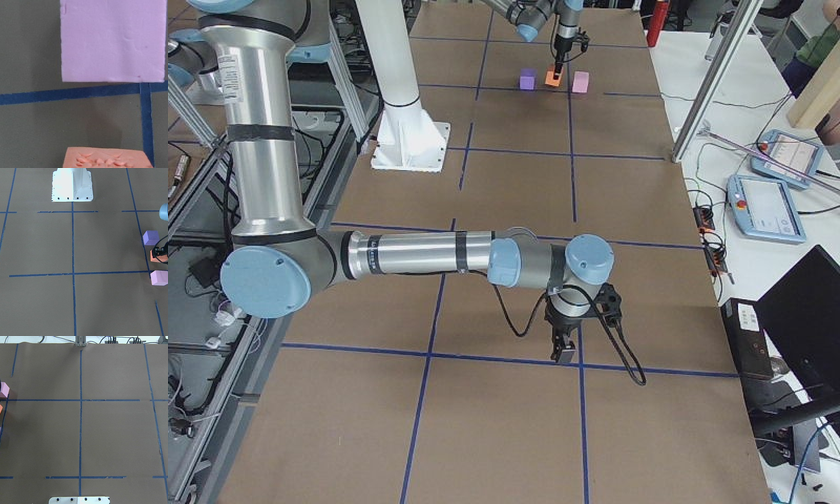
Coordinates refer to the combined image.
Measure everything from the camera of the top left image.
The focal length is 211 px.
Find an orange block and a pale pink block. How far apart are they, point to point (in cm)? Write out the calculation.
Orange block: at (106, 167), depth ~ 13.8 cm
Pale pink block: at (112, 30), depth ~ 12.3 cm
Gap across the image ~ 8.7 cm
Depth gap = 13.8 - 12.3 = 1.5 cm
Total distance = sqrt(gap across the image**2 + depth gap**2) = sqrt(8.7**2 + 1.5**2) = 8.8 cm
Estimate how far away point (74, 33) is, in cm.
12.3
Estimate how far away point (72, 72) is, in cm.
12.6
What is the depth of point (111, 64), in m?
0.125
